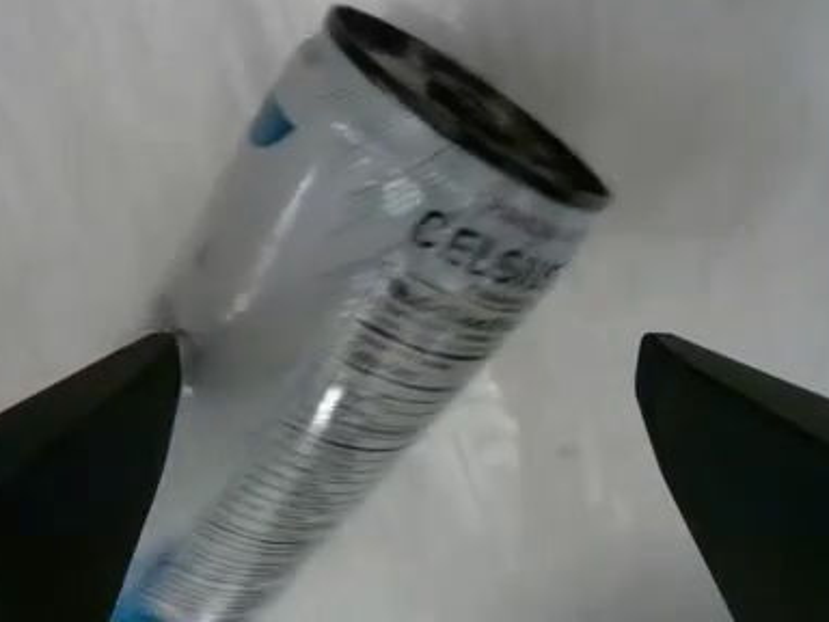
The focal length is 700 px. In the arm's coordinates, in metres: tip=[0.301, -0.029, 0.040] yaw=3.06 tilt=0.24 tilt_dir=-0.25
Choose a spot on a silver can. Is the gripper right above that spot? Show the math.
Silver can: at (374, 279)
Where the gripper would land: (401, 362)
Offset right in the picture: about -0.002 m
Offset up in the picture: about 0.018 m
Picture right, in the arm's axes = (cos(yaw), sin(yaw)) = (cos(3.06), sin(3.06)) = (-0.997, 0.082)
Picture up, in the arm's axes = (-sin(yaw), cos(yaw)) = (-0.082, -0.997)
Move = offset right * picture right + offset up * picture up = -0.002 * (-0.997, 0.082) + 0.018 * (-0.082, -0.997) = (0.001, -0.018) m
Goal = tip + move = (0.301, -0.029) + (0.001, -0.018) = (0.302, -0.047) m
Length of the move = sqrt(0.001^2 + (-0.018)^2) = 0.018 m
Lined up (within 0.02 m)? 0.018 < 0.02, so yes
